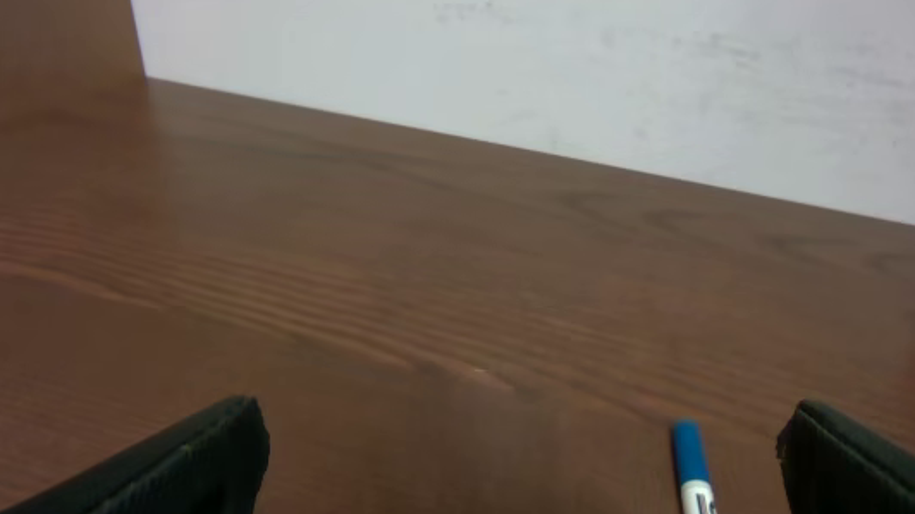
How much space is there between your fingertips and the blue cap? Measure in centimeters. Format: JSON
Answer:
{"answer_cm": 23.4}
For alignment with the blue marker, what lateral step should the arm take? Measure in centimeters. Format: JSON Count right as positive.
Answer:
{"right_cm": 8.4}
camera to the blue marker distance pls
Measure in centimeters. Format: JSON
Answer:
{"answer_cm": 26.1}
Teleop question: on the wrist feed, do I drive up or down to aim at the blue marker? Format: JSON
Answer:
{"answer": "down"}
